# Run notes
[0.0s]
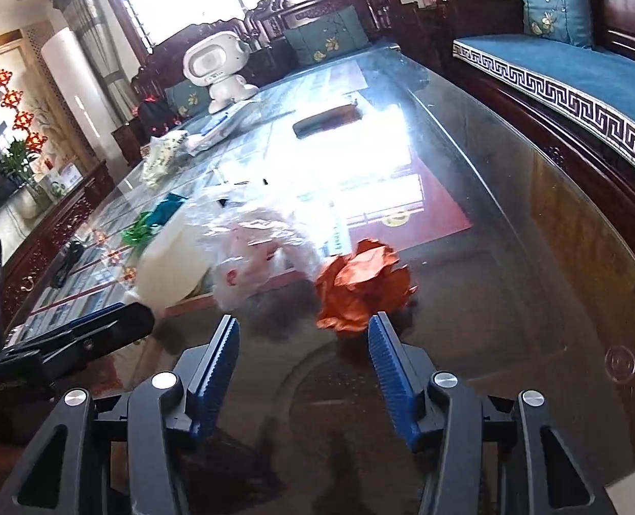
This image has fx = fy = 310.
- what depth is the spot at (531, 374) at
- About 12.6 centimeters.
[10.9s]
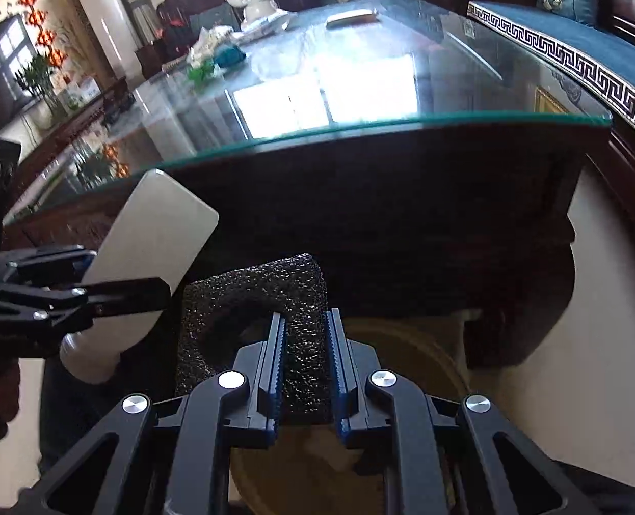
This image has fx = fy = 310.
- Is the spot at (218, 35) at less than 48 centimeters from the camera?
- Nope.
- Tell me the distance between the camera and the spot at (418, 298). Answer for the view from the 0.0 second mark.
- About 19.0 centimeters.
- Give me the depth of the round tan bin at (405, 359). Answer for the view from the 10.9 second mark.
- About 36.7 centimeters.
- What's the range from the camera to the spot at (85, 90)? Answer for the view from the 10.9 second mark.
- About 158.0 centimeters.
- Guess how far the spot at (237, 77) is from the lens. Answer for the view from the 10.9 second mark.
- About 41.5 centimeters.
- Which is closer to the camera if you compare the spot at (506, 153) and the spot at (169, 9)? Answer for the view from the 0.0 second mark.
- The spot at (506, 153).
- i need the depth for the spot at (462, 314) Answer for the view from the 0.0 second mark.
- About 16.9 centimeters.
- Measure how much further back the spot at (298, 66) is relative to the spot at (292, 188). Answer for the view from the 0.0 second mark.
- About 143.1 centimeters.
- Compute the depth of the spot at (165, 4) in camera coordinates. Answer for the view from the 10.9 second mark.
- About 173.8 centimeters.
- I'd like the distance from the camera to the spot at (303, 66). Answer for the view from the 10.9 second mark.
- About 35.9 centimeters.
